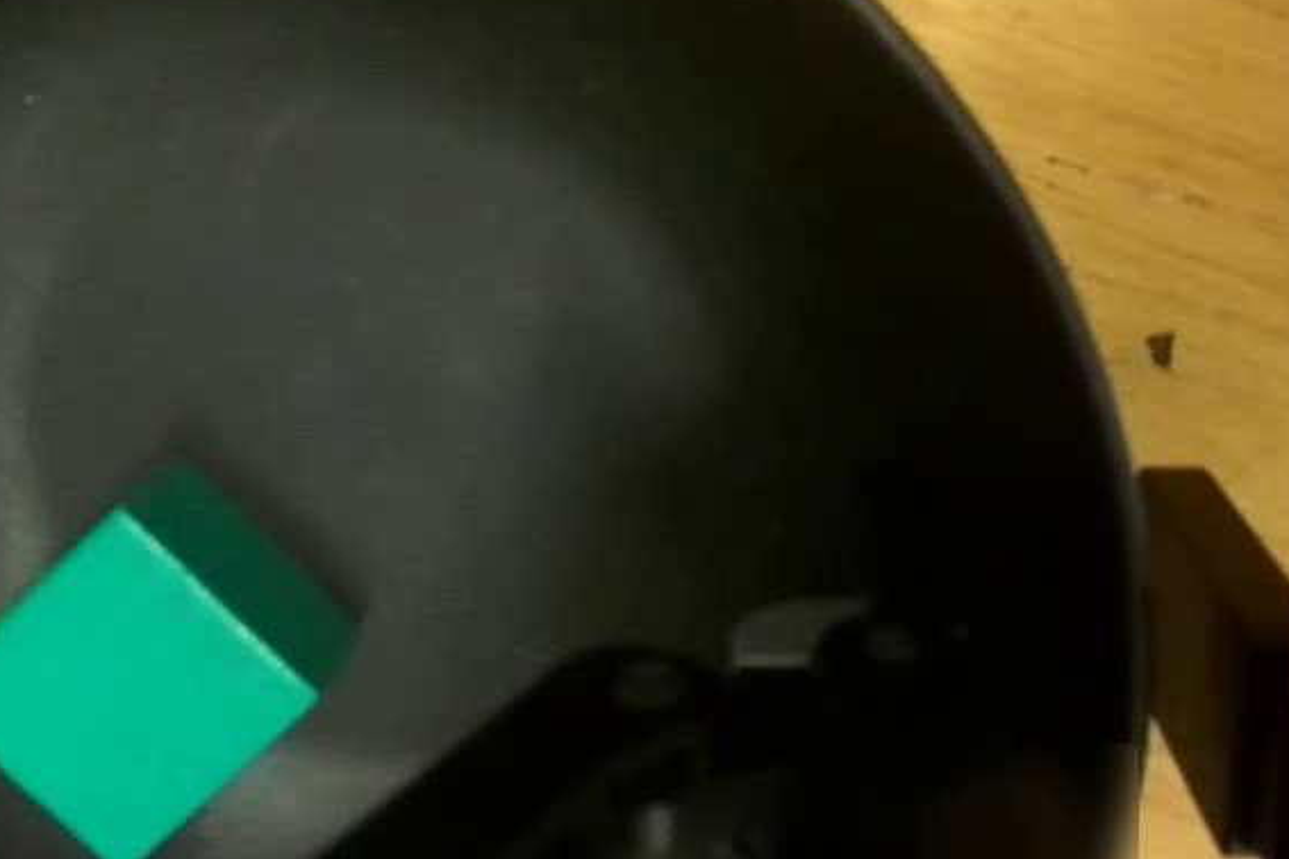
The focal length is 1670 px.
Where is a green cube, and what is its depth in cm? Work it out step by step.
Pixel: (160, 653)
Edge pixels: (22, 792), (276, 545)
Span in pixels = √((276 − 22)² + (792 − 545)²) = 354 px
Actual span ≈ 3.8 cm
Depth = focal length × actual span ÷ span in pixels = 1670 × 3.8 ÷ 354 = 17.9 cm
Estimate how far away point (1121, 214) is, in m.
0.198
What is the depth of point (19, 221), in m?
0.186
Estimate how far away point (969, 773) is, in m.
0.104
